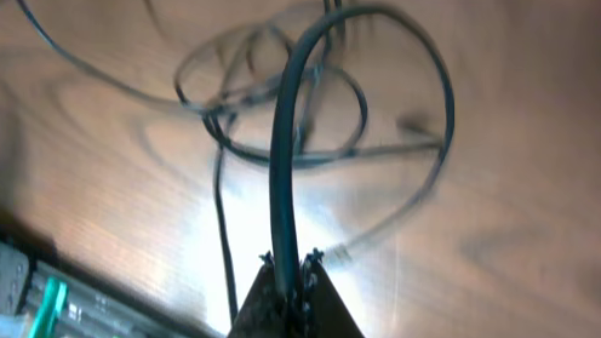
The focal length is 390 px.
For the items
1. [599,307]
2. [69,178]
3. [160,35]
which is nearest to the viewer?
[599,307]

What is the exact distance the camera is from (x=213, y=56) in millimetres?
369

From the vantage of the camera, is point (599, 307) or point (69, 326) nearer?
point (599, 307)

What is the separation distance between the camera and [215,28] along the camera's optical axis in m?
0.367

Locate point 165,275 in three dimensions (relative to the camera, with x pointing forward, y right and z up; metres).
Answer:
(0.391, -0.135, -0.106)

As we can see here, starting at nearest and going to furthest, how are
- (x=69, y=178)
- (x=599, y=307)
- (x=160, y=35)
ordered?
(x=599, y=307)
(x=160, y=35)
(x=69, y=178)

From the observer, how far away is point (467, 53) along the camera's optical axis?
32.9 cm

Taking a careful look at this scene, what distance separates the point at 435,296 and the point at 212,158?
0.767 feet

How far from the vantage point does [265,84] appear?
1.187 feet

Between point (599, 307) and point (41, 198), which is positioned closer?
point (599, 307)

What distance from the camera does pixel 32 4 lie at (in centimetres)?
40.3

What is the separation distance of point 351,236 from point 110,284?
254 mm

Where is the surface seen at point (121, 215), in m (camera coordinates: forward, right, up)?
(0.397, -0.184, -0.047)

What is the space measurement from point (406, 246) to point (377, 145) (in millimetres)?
90

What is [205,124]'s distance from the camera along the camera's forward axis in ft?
1.229

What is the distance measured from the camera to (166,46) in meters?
0.378

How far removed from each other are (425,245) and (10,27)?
0.488 m

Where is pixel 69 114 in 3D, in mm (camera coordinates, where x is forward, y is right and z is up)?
(402, -246, 58)

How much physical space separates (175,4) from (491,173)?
0.329m

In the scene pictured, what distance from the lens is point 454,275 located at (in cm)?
34.1

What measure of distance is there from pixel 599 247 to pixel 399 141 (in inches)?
6.82

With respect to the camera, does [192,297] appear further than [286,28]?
Yes

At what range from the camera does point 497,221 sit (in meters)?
0.333
